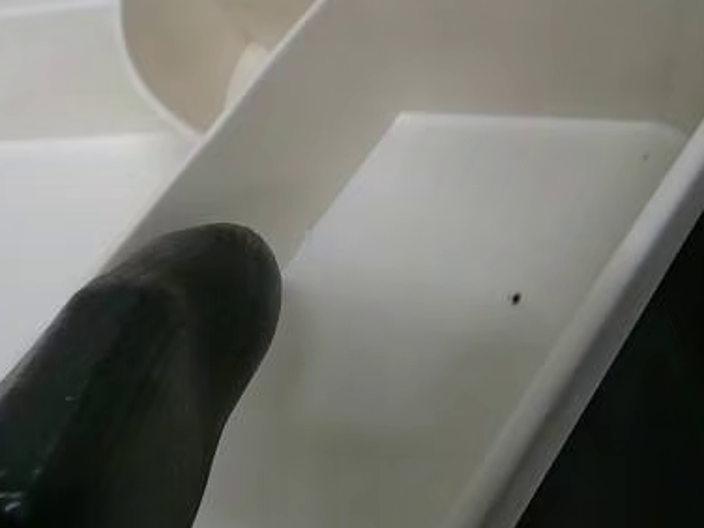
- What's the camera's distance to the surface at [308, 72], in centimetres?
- Roughly 13 centimetres from the viewpoint.
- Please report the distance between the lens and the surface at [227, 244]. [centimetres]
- The depth is 9 centimetres.
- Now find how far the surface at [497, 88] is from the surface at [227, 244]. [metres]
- Approximately 0.06 metres.
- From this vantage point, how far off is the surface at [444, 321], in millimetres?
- 122 millimetres, roughly.
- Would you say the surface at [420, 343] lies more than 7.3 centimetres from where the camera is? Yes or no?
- Yes
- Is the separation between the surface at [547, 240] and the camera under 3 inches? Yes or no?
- No
